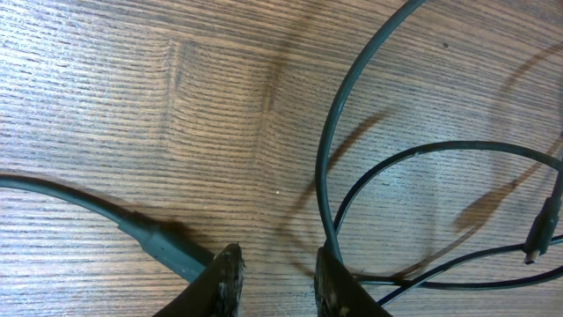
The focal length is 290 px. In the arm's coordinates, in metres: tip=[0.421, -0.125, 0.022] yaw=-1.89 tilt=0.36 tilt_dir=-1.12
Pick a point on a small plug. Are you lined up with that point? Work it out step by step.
Small plug: pixel (542, 230)
Spot straight below the gripper: (260, 220)
Gap right in the image ≈ 0.153 m
Gap up in the image ≈ -0.016 m
Image right, in the arm's axes = (cos(yaw), sin(yaw)) = (cos(-1.89), sin(-1.89)) = (-0.314, -0.949)
Image up, in the arm's axes = (-sin(yaw), cos(yaw)) = (0.949, -0.314)
Move = gap right * image right + gap up * image up = 0.153 * (-0.314, -0.949) + (-0.016) * (0.949, -0.314) = (-0.063, -0.140) m
Goal = tip + move = (0.421, -0.125) + (-0.063, -0.140) = (0.358, -0.265) m
Distance to move = sqrt((-0.063)^2 + (-0.140)^2) = 0.154 m
Lined up (within 0.02 m)? 0.154 >= 0.02, so no
